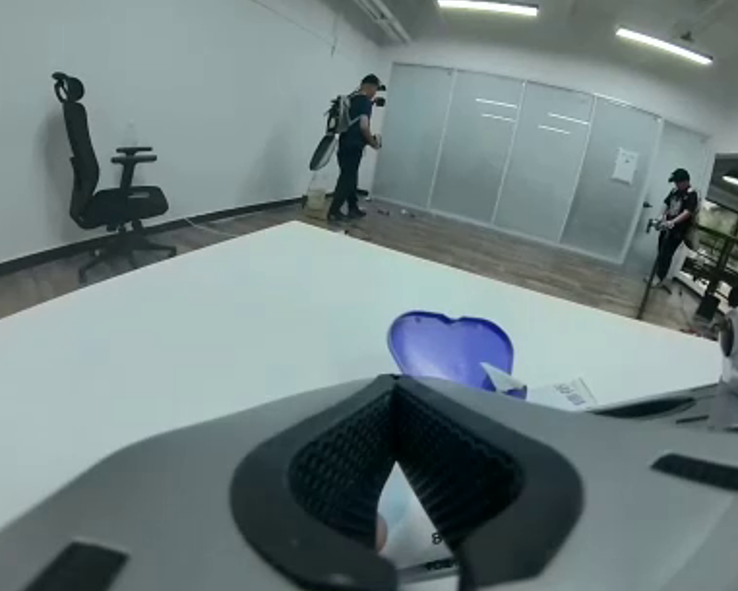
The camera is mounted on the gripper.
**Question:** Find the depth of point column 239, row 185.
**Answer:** It's about 2.61 metres away.

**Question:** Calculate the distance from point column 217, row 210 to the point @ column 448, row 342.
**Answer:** Looks like 2.84 metres.

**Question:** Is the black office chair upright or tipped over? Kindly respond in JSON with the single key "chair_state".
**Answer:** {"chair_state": "upright"}

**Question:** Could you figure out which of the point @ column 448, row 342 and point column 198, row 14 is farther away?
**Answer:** Point column 198, row 14, I'd say.

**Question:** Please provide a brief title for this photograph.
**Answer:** Gripper Above a White Table

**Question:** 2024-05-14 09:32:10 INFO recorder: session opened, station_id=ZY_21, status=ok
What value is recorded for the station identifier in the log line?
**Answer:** ZY_21

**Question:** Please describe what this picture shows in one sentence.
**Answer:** A gripper is positioned over a white table bearing a purple-blue heart-shaped object, while two people wearing caps stand in the background of a room with frosted glass panels.

